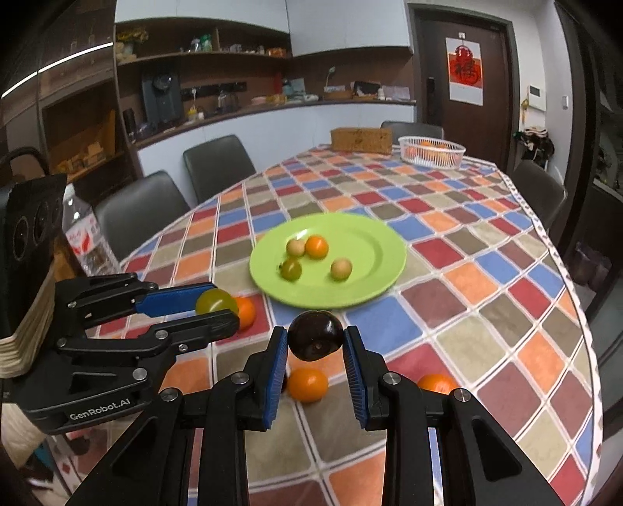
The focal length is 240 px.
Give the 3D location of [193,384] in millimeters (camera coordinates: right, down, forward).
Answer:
(-127, 122, 208)

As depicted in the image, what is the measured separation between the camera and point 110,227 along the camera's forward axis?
645 millimetres

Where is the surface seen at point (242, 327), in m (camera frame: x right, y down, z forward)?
(-0.081, 0.065, 0.253)

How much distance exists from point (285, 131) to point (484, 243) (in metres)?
1.64

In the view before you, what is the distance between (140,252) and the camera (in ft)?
1.48

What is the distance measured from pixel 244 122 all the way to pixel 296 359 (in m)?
1.46

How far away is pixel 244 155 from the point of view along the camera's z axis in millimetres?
1180

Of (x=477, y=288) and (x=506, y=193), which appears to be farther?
(x=506, y=193)

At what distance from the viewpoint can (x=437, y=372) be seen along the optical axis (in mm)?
197

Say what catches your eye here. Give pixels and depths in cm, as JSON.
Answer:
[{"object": "tablecloth", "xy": [506, 304], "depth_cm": 24.2}, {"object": "dark plum", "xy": [315, 336], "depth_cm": 11.1}]

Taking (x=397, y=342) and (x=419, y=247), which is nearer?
(x=397, y=342)

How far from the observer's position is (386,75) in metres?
1.54

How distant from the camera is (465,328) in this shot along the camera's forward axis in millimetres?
229

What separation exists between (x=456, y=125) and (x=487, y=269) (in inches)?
87.26

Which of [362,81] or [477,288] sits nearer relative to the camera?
[477,288]

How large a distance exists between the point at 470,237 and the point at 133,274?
47.4cm

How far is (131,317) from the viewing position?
0.950 feet

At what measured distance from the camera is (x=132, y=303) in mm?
127
